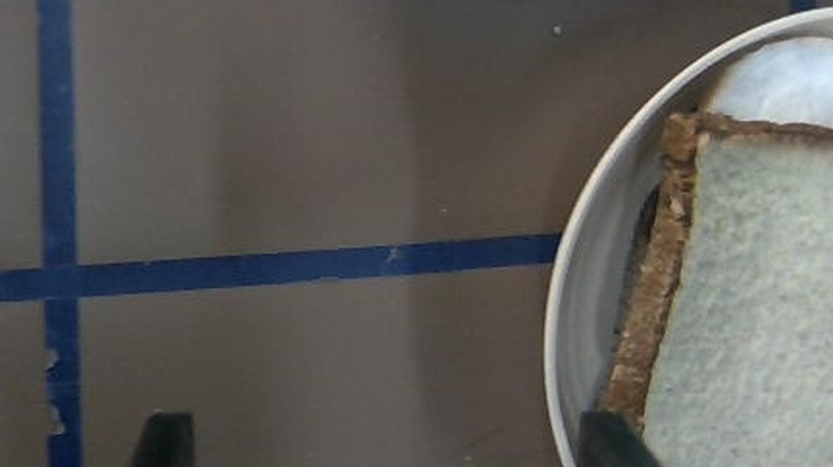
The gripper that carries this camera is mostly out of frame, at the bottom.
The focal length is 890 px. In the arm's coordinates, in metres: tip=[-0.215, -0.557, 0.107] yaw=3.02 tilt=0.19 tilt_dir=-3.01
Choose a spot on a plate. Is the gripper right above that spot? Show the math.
Plate: pixel (572, 318)
Where the gripper would land: (286, 303)
Gap right in the picture ≈ 0.087 m
Gap up in the picture ≈ -0.008 m
Picture right, in the arm's axes = (cos(yaw), sin(yaw)) = (cos(3.02), sin(3.02)) = (-0.993, 0.121)
Picture up, in the arm's axes = (-sin(yaw), cos(yaw)) = (-0.121, -0.993)
Move = gap right × picture right + gap up × picture up = 0.087 × (-0.993, 0.121) + (-0.008) × (-0.121, -0.993) = (-0.085, 0.018) m
Goal = tip + move = (-0.215, -0.557) + (-0.085, 0.018) = (-0.300, -0.539) m
Length of the move = √((-0.085)² + 0.018²) = 0.087 m
Lined up (within 0.02 m)? 0.087 ≥ 0.02, so no
